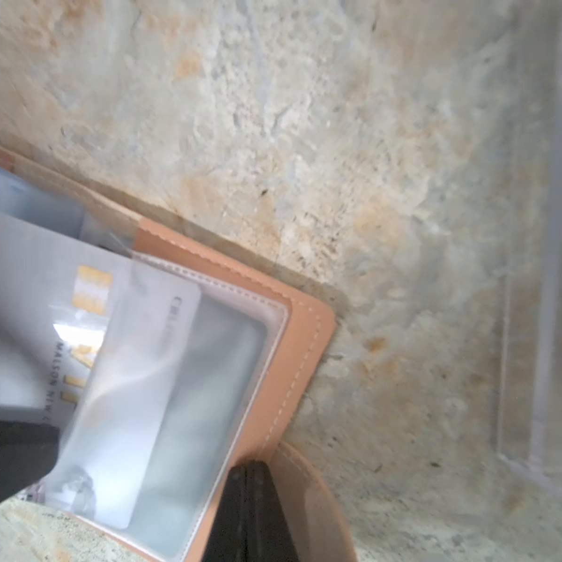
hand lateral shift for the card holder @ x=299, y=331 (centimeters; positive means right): 1.3
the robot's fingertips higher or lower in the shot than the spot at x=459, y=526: higher
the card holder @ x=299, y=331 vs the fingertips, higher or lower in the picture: higher
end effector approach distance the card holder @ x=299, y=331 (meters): 0.014
